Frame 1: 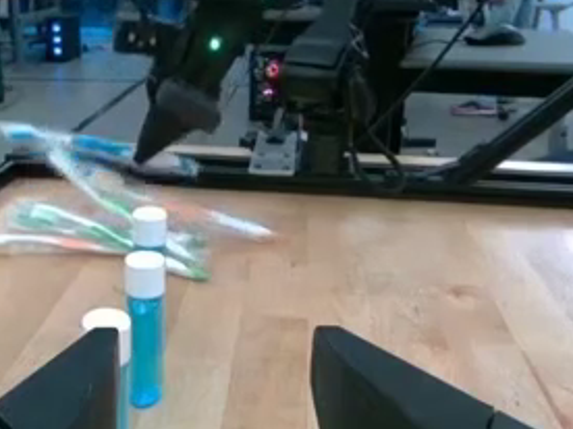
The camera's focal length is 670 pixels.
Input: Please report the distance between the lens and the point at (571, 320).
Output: ~54.9 cm.
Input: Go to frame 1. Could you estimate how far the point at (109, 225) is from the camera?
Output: ~66.8 cm.
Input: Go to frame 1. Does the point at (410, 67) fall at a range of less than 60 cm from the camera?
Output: No.
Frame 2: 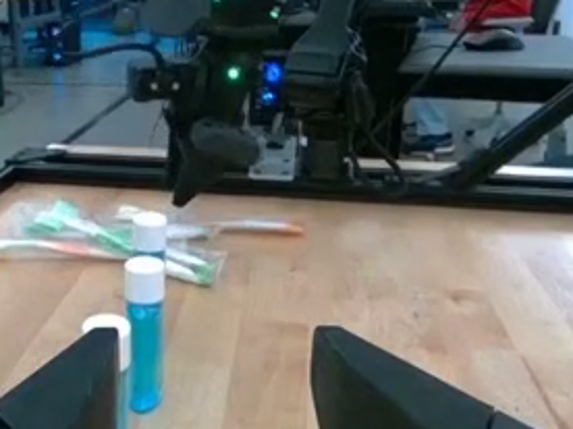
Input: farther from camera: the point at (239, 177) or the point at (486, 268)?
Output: The point at (239, 177).
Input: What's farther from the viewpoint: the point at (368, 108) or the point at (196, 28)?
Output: The point at (368, 108).
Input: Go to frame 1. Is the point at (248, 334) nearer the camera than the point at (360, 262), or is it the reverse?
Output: The point at (248, 334).
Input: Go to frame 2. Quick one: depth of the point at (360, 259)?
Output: ~63.8 cm.
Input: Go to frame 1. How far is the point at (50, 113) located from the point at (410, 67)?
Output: ~350.1 cm.
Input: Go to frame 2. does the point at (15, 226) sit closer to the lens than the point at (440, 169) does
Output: Yes.
